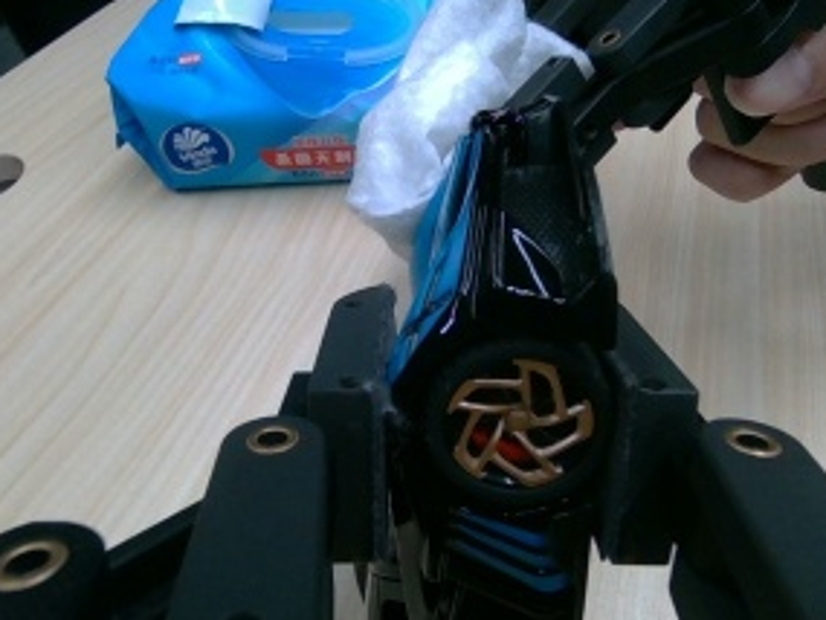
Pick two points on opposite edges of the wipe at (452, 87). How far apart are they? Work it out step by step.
Actual size ≈ 5.1 cm
Opposite edges: (348, 190), (525, 16)
Apparent size = sqrt((525 - 348)^2 + (190 - 16)^2) = 248 px
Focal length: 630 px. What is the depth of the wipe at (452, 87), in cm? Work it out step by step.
Distance = focal length * actual size / apparent size = 630 * 5.1 / 248 = 13.0 cm
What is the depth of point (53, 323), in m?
0.28
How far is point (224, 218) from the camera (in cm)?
31.5
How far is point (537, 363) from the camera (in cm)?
7.8
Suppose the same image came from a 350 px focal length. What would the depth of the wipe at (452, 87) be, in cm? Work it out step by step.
Distance = focal length * actual size / apparent size = 350 * 5.1 / 248 = 7.2 cm
